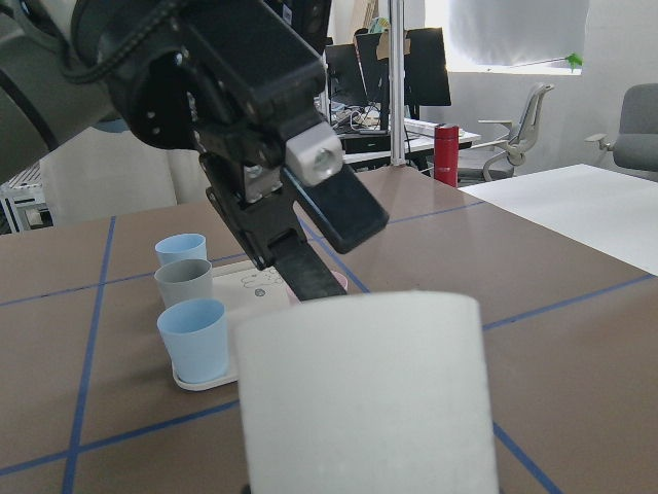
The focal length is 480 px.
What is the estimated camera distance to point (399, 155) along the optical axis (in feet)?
4.511

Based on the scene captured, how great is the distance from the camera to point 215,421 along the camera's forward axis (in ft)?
1.658

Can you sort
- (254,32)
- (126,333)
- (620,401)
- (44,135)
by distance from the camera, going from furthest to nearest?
(126,333) > (620,401) > (44,135) > (254,32)

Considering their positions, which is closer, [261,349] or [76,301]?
[261,349]

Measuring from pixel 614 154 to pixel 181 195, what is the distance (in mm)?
2194

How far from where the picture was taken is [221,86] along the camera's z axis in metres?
0.190

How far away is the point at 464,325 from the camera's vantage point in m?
0.122

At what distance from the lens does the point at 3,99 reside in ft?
0.863

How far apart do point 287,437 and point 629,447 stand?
0.445m

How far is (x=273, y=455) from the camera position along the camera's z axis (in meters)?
0.119

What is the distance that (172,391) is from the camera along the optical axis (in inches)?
21.85

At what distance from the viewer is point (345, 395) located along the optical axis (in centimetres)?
11.2

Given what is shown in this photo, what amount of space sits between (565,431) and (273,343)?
0.441m

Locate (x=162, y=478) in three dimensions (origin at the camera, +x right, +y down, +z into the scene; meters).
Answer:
(-0.156, 0.217, 0.443)

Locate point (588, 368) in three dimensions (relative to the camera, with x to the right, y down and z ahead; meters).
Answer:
(0.290, 0.138, 0.532)

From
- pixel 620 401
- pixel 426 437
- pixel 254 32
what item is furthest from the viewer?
pixel 620 401

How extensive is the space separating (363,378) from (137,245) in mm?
964

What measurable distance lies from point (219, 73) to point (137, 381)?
1.643ft

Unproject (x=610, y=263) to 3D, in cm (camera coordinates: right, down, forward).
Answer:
(44.1, 2.9, 74.8)

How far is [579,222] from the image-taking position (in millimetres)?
1165

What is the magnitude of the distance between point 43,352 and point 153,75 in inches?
23.07

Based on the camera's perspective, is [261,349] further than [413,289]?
No
